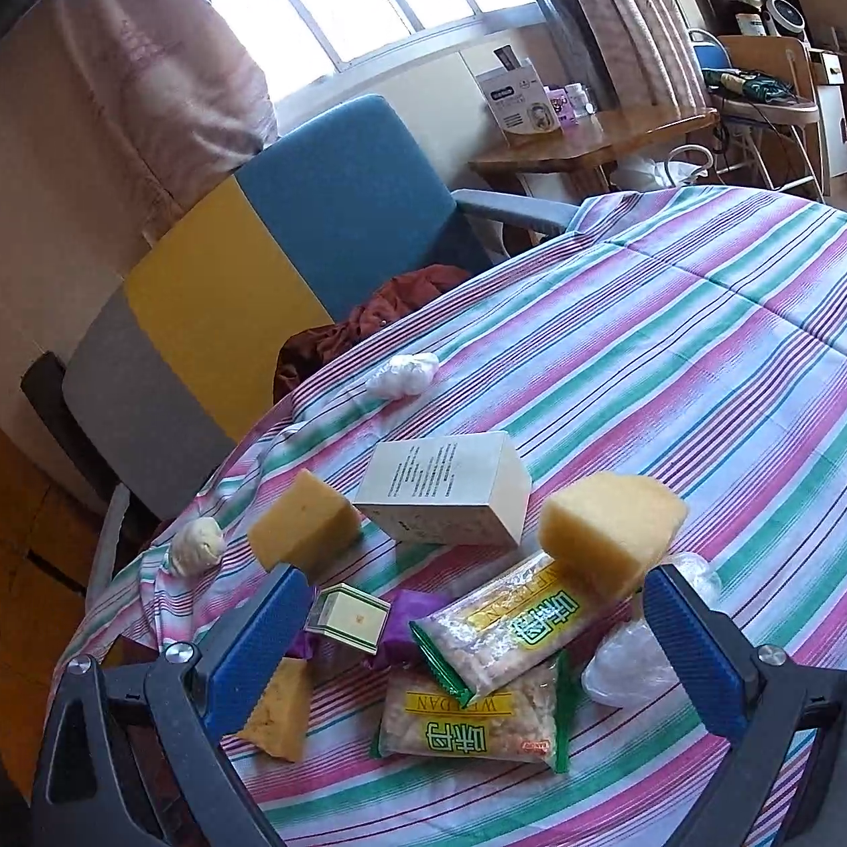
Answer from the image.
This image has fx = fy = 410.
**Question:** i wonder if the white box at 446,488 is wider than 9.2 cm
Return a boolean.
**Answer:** false

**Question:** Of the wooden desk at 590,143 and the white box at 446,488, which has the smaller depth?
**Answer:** white box

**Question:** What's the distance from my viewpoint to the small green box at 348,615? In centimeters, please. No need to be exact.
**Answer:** 20

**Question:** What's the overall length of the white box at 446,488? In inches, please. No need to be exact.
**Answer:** 4

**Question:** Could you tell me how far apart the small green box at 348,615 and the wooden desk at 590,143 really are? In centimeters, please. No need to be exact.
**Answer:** 92

